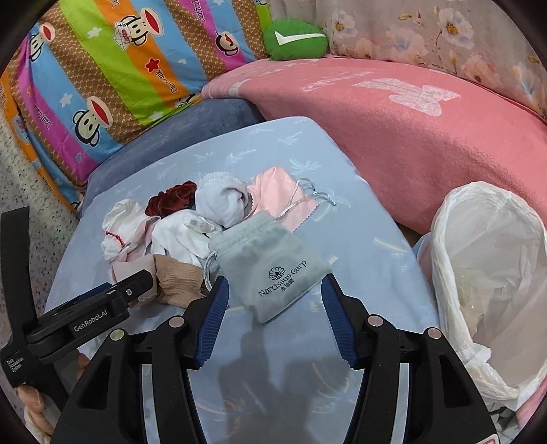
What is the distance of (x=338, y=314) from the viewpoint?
0.293 feet

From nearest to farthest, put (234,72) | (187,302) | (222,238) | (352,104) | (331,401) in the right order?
(331,401) → (187,302) → (222,238) → (352,104) → (234,72)

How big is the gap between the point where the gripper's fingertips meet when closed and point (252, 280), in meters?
0.056

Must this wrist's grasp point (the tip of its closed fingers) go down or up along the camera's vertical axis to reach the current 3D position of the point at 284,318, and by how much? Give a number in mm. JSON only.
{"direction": "down", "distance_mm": 33}

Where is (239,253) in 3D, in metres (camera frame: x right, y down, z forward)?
(-0.032, 0.022, 0.192)

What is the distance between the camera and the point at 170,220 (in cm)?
23.4

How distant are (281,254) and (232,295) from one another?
58mm

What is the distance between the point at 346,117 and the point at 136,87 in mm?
869

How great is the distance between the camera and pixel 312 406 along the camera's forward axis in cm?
10.6

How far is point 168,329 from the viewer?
0.068 metres

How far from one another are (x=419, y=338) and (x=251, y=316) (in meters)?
0.129

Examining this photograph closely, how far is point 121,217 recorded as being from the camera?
250 mm

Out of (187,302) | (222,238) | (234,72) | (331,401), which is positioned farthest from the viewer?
(234,72)

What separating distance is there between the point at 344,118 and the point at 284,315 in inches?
14.73

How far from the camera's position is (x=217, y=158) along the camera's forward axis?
35.1 centimetres

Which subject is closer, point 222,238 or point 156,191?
point 222,238

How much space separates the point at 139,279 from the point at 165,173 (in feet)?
0.929

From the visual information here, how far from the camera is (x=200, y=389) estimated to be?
0.415 ft

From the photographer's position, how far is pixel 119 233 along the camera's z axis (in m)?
0.252

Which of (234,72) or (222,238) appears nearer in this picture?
(222,238)

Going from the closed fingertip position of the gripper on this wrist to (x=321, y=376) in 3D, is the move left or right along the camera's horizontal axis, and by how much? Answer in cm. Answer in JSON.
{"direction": "right", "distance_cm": 3.1}

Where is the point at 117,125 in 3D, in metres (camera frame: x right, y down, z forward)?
(-0.691, -0.460, 0.654)

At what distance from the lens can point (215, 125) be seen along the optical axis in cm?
63.1

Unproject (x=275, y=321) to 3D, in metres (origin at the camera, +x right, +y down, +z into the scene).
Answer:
(0.000, 0.073, 0.156)

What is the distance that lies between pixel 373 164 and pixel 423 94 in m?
0.225

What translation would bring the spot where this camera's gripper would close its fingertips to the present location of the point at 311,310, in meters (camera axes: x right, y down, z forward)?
(0.027, 0.026, 0.026)

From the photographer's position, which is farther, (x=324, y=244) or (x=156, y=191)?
(x=156, y=191)
